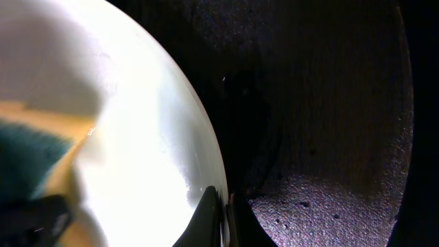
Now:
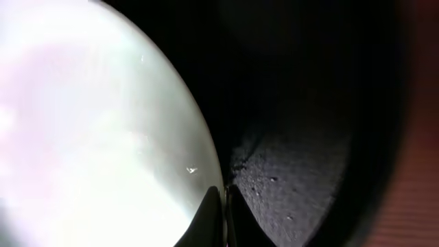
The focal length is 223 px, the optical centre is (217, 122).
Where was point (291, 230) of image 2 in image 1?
out of view
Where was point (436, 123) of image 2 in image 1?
out of view
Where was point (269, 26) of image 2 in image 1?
out of view
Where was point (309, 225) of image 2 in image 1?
out of view
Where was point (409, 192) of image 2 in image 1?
out of view
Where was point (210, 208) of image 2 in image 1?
on the gripper
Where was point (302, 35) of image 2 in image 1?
out of view
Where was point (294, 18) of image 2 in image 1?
out of view
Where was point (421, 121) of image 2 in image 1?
out of view
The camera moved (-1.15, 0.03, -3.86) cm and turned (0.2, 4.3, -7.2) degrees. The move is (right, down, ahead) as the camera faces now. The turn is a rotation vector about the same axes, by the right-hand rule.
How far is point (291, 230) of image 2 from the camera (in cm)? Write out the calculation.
Match in image 1: out of view, so can't triangulate
Estimated depth ≈ 14.5 cm
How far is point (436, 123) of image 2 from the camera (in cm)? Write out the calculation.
Match in image 1: out of view, so can't triangulate
Estimated depth ≈ 13.2 cm
